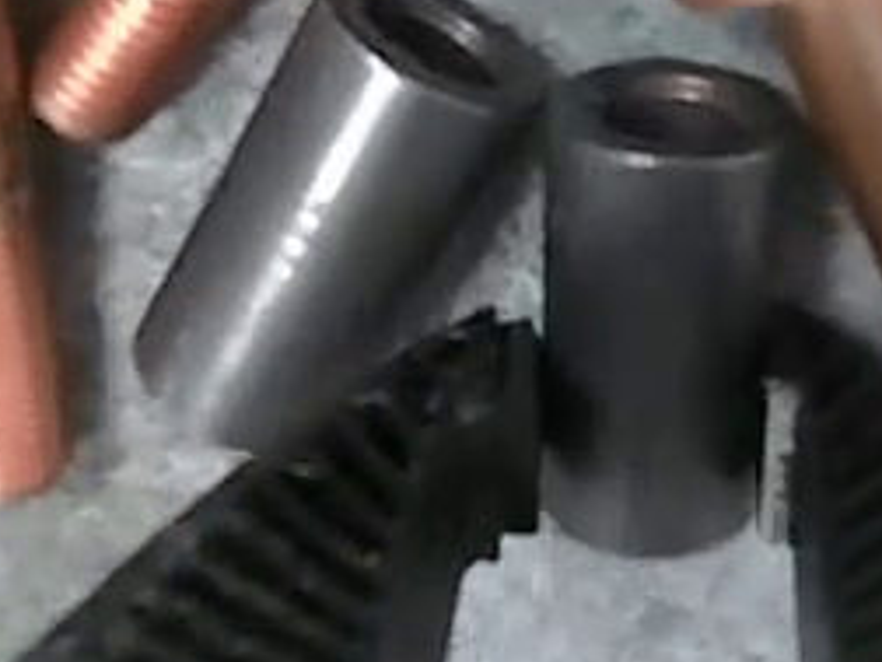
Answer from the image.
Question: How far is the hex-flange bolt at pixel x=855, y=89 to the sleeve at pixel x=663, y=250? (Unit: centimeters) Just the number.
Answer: 1.7

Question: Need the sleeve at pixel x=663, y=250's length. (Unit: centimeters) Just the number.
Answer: 3.7

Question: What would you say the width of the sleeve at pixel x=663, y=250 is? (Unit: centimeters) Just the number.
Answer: 1.7

